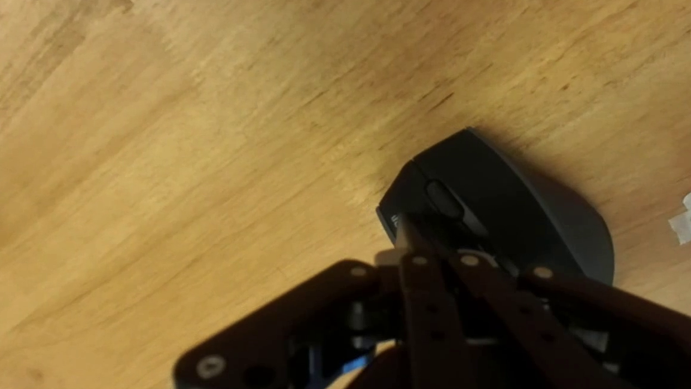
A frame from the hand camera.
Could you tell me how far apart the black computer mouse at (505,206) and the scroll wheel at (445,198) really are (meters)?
0.022 metres
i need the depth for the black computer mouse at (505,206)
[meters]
0.164 metres
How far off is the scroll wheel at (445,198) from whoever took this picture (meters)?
0.170 metres
